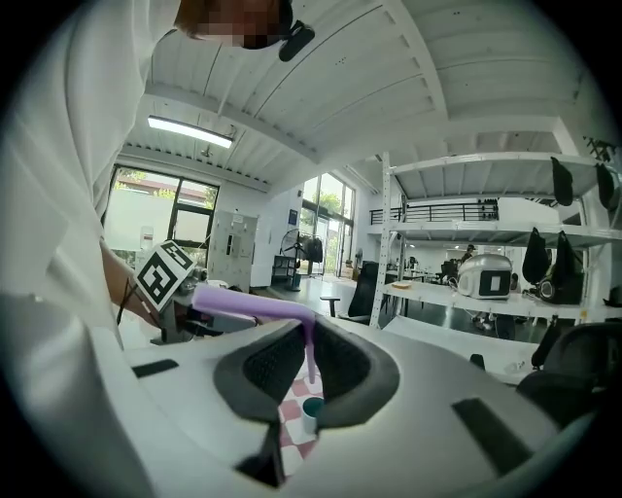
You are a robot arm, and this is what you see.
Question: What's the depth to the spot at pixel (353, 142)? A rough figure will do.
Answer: 1.7 m

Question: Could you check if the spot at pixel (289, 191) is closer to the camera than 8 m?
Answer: Yes

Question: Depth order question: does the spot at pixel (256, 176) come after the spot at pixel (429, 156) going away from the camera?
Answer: No

